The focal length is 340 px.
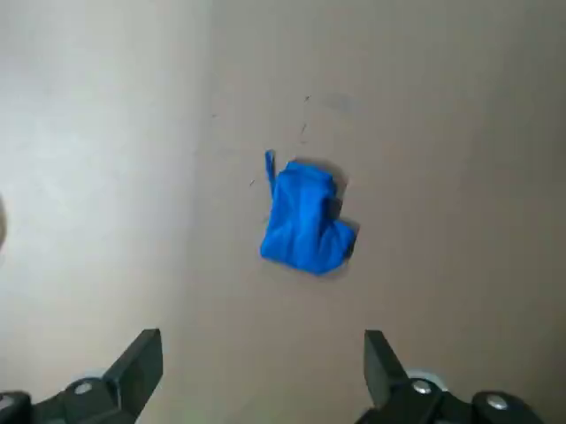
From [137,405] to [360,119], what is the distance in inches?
16.14

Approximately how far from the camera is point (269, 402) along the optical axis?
573mm

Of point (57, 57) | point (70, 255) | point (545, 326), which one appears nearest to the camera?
point (57, 57)

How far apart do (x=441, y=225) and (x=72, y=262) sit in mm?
538

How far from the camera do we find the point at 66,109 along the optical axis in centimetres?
43.8

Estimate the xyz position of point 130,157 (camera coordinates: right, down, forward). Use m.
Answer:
(-0.206, -0.075, 0.456)

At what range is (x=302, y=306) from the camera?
52.3 cm

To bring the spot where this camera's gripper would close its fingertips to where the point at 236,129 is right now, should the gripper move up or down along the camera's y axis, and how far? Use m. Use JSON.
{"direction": "up", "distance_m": 0.165}

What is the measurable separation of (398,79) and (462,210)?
0.673 feet

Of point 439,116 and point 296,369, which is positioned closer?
point 439,116

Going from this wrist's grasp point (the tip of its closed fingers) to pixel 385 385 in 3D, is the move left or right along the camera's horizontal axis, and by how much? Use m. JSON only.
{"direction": "right", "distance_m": 0.040}

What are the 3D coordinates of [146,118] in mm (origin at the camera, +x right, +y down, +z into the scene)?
(-179, -123, 443)

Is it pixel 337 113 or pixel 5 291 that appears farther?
pixel 5 291

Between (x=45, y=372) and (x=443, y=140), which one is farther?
(x=45, y=372)

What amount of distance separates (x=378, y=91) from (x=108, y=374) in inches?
16.88

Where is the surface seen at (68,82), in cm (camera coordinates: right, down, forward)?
(-27.3, -16.6, 42.9)

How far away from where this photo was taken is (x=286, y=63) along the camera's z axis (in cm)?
42.7

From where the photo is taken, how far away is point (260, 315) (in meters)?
0.527

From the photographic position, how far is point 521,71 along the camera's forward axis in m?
0.434

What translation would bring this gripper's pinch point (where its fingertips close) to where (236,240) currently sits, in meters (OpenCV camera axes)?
(-0.060, -0.016, 0.337)

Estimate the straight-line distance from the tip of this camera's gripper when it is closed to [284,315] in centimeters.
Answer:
38.6

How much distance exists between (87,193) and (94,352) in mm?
261

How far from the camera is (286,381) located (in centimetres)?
56.2

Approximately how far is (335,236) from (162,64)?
31.5cm

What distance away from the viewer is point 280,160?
0.462 meters

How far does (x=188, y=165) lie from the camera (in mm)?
461

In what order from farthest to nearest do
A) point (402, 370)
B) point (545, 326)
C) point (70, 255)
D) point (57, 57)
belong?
1. point (545, 326)
2. point (70, 255)
3. point (57, 57)
4. point (402, 370)
